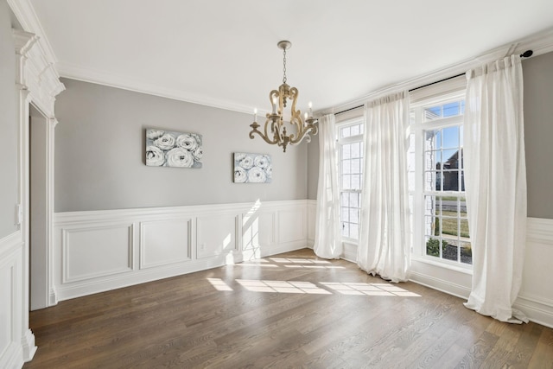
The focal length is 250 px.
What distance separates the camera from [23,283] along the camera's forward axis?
2016 millimetres

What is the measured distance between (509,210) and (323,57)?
2.49 m

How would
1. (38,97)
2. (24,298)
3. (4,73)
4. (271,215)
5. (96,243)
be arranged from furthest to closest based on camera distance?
(271,215) → (96,243) → (38,97) → (24,298) → (4,73)

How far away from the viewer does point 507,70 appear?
2555mm

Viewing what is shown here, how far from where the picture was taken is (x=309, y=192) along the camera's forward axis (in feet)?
17.5

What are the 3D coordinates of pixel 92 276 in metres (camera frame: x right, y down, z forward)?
(-2.27, 1.14, 3.12)

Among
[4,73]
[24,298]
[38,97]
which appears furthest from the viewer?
[38,97]

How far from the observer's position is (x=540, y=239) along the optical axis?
8.13 ft

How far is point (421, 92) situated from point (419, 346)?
9.74 feet

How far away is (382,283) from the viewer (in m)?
3.49

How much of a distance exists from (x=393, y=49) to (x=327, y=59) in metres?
0.68

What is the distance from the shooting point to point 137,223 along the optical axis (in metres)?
3.43

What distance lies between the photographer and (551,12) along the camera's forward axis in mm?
2092

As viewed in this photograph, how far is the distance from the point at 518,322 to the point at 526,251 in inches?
27.5

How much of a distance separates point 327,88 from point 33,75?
3.30 metres

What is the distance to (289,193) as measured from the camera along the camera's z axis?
200 inches

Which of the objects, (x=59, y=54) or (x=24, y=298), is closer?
(x=24, y=298)

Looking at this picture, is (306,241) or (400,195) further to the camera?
(306,241)

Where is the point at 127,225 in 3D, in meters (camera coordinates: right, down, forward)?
(-1.98, 0.55, 3.36)

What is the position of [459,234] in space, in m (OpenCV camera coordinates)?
(2.32, 0.64, 3.22)

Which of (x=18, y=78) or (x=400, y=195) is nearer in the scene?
(x=18, y=78)

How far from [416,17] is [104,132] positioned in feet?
11.8

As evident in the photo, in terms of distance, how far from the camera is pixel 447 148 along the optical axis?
333cm
